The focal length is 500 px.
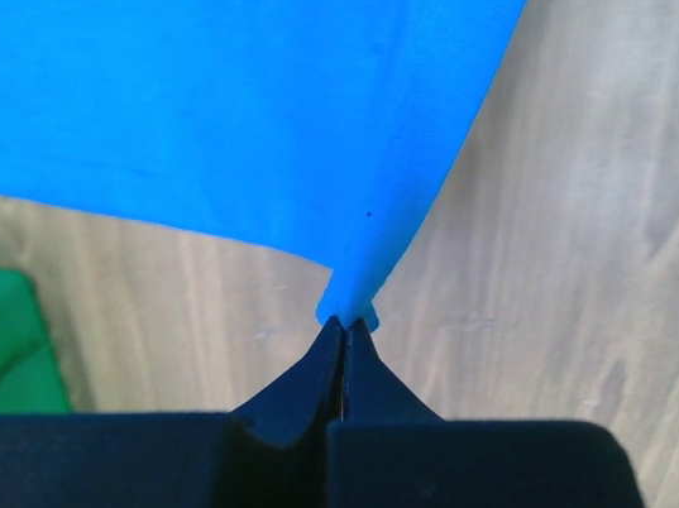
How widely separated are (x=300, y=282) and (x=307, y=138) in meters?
0.07

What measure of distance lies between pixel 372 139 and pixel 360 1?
0.153 ft

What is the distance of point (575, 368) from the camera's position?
20.7 cm

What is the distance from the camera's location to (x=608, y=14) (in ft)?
0.49

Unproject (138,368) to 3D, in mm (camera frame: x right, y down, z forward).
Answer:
(-109, 63, 274)

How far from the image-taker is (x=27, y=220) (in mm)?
245

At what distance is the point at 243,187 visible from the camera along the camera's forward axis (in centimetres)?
20.7

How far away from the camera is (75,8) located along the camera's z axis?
0.624ft

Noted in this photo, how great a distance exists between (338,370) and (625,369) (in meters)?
0.16

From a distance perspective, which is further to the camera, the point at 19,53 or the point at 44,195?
the point at 44,195

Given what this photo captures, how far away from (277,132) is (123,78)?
6.4 centimetres

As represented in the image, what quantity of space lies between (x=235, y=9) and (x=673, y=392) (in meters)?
0.23

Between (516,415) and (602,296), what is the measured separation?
0.238 feet

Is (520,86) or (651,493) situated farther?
(651,493)

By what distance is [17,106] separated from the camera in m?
0.21

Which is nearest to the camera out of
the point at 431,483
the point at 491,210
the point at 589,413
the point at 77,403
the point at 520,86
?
the point at 431,483

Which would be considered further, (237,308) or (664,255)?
(237,308)

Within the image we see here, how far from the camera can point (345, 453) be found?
32 mm

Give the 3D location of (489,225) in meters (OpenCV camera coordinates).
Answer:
(0.058, -0.011, 0.188)

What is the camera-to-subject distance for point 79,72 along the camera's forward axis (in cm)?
20.2

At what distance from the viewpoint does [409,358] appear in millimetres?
226

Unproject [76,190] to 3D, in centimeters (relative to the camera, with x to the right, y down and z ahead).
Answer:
(-11.7, -2.8, 22.7)

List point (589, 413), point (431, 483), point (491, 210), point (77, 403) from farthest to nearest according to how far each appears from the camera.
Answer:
point (77, 403) > point (589, 413) > point (491, 210) > point (431, 483)
